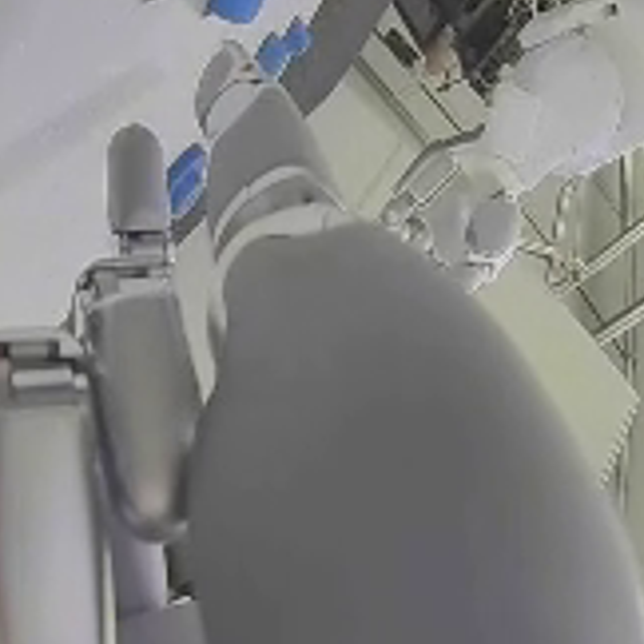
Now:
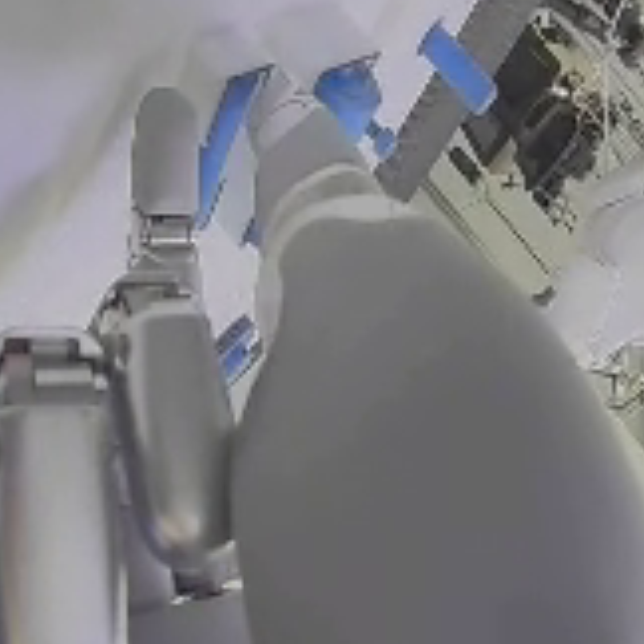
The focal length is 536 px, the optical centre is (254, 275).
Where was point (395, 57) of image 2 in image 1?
out of view
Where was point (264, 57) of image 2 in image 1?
out of view
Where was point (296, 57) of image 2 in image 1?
out of view
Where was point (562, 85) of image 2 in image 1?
out of view
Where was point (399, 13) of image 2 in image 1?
out of view
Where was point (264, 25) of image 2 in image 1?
out of view
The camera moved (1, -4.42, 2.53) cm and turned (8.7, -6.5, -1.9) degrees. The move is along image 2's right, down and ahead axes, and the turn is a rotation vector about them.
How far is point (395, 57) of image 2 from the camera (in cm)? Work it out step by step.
Same point in image 1: out of view, so can't triangulate
Depth by eye ~ 24.8 cm
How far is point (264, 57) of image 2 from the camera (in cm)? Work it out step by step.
Same point in image 1: out of view, so can't triangulate
Depth by eye ~ 13.6 cm
